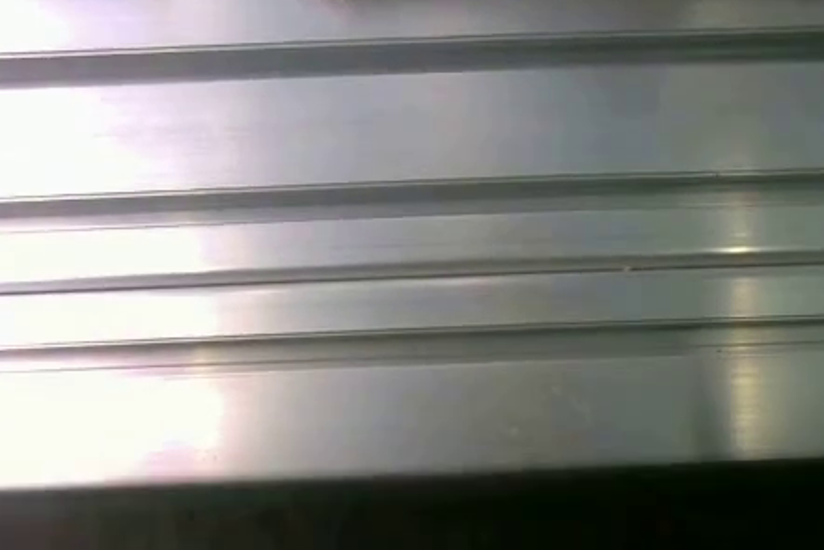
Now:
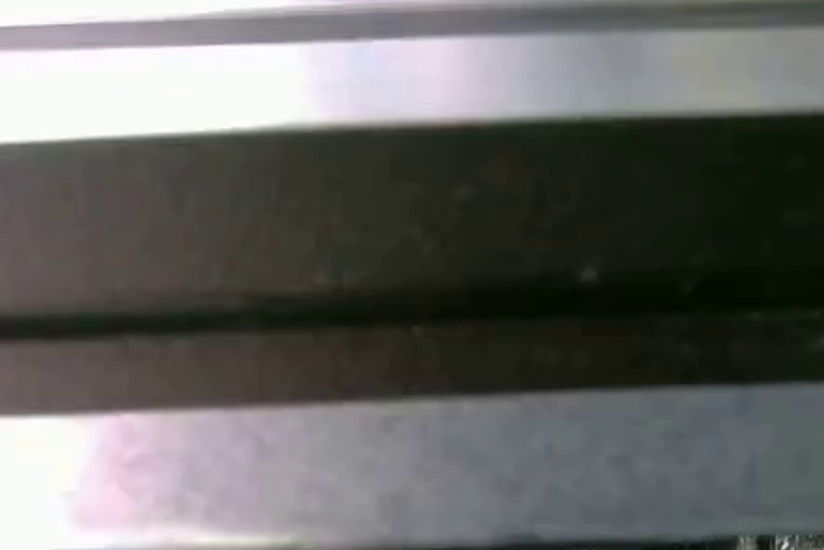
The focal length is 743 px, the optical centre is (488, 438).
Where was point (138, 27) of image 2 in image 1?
[127, 61]
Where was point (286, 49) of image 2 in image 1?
[282, 84]
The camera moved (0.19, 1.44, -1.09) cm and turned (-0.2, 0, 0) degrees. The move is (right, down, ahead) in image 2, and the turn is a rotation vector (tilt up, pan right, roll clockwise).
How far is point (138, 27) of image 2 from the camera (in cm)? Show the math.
Same point in image 1: (127, 61)
Lens distortion: small
Corrected for the turn = (127, 61) rotated by (0.2, 0, 0) degrees = (126, 58)
Parallax in y = 58 - 27 = 31 px
Pixels from centre = 58 - 438 = -380 px
Depth = (focal length * move down - pixels from centre * move ahead) / parallax = (743 * 1.44 - (-380) * (-1.09)) / 31 = (1069.92 - 414.2) / 31 = 655.72 / 31 = 21.2 cm
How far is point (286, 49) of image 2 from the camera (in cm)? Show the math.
Same point in image 1: (282, 84)
Lens distortion: small
Corrected for the turn = (282, 84) rotated by (0.2, 0, 0) degrees = (282, 81)
Parallax in y = 81 - 49 = 32 px
Pixels from centre = 81 - 438 = -357 px
Depth = (focal length * move down - pixels from centre * move ahead) / parallax = (743 * 1.44 - (-357) * (-1.09)) / 32 = (1069.92 - 389.13) / 32 = 680.79 / 32 = 21.3 cm
